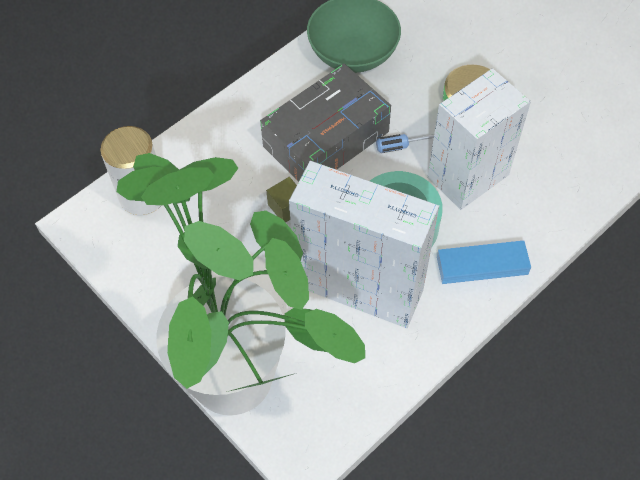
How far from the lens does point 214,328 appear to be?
900mm

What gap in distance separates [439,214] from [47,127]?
126.2 centimetres

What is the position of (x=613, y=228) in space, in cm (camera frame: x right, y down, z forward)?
(63.8, -2.5, 200.1)

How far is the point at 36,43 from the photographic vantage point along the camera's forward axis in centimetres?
228.6

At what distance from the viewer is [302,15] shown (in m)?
2.320

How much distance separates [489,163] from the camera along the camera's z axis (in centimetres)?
120.6

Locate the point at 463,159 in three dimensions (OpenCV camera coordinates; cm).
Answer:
(18.3, -10.3, 117.5)

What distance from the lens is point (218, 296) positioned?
3.466 feet

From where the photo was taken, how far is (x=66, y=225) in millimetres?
1259

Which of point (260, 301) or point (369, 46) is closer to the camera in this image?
point (260, 301)

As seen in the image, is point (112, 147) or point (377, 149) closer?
point (112, 147)

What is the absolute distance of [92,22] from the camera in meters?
2.318

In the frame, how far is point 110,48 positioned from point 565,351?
1.298 m

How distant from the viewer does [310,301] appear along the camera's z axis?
119.7cm

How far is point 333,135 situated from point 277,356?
14.21 inches

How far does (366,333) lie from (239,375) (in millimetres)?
223

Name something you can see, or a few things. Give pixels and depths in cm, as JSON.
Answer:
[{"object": "bowl", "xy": [354, 33], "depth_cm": 141.7}, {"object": "block", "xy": [483, 262], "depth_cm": 119.7}]

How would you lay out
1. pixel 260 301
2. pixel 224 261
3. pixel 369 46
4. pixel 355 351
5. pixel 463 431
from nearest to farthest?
pixel 224 261 < pixel 355 351 < pixel 260 301 < pixel 369 46 < pixel 463 431
